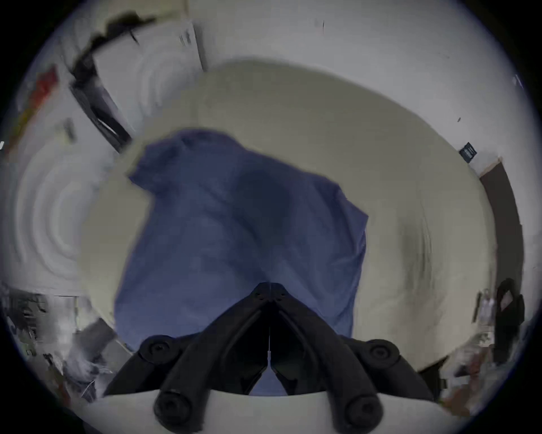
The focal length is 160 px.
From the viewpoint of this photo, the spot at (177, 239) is 22.7 cm away.
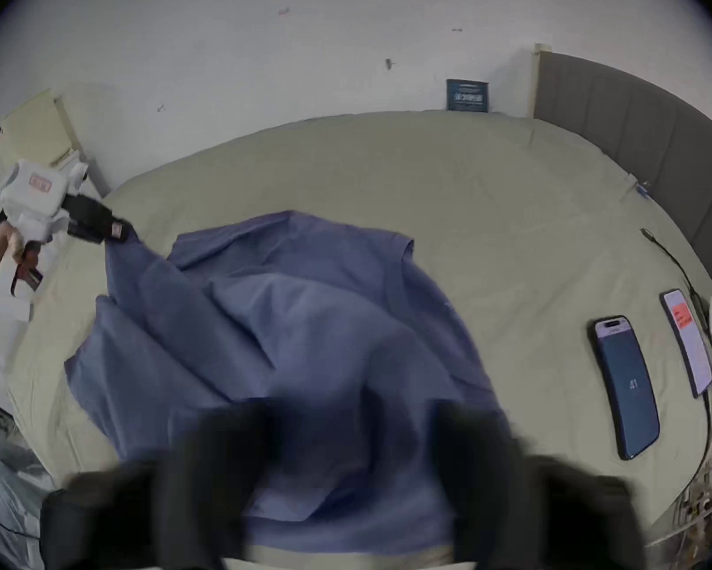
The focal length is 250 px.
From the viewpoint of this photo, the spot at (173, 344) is 21.5 cm away.
